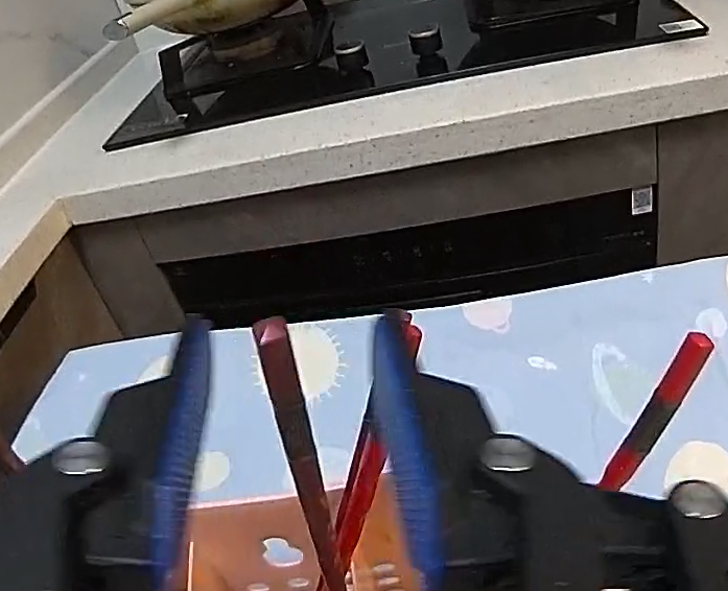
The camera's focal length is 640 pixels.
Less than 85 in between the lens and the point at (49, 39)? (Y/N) Y.
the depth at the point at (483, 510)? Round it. 3 in.
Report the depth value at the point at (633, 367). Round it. 16 in.
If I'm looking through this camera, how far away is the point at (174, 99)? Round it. 33 in.
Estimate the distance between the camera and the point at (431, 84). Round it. 27 in.
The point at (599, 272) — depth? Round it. 29 in.
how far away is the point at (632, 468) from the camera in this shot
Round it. 7 in.
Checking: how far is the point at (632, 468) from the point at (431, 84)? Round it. 23 in.
